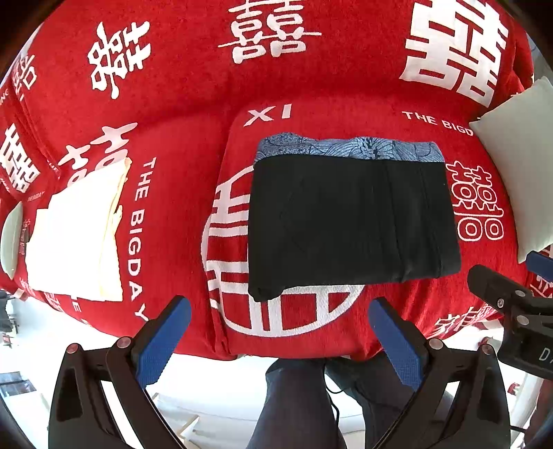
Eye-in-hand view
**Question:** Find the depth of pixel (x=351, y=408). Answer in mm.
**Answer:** 618 mm.

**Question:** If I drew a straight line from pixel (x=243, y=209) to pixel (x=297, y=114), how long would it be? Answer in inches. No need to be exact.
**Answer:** 9 in.

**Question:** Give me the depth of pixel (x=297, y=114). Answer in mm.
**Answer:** 385 mm.

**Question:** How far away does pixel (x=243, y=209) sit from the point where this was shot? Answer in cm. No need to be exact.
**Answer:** 35 cm.

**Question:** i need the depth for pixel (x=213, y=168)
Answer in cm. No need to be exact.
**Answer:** 39 cm.

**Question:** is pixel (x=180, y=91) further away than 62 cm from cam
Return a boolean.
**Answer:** False

